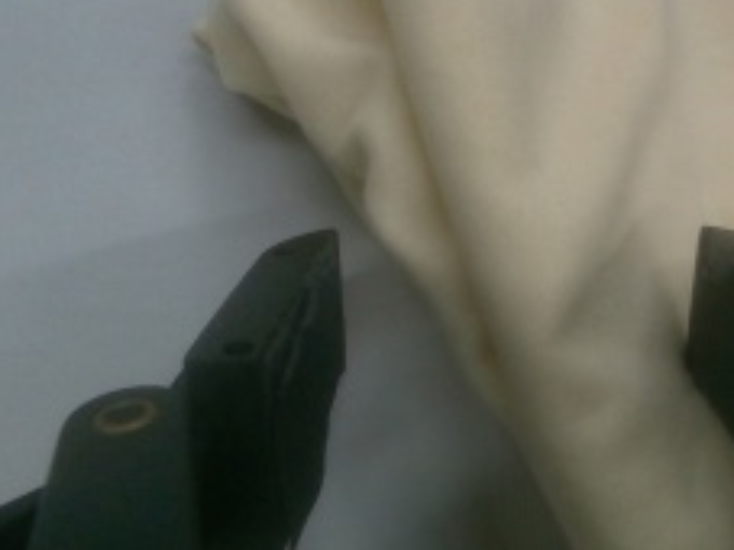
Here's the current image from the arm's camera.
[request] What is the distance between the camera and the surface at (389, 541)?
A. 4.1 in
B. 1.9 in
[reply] A
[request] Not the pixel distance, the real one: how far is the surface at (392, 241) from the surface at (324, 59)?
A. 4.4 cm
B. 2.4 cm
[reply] B
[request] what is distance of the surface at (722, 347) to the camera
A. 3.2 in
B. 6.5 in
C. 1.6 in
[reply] A
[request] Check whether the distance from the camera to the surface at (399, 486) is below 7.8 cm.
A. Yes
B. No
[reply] B
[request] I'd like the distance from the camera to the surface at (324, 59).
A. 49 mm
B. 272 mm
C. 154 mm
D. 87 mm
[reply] D
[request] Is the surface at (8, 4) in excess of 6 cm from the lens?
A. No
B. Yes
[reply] B
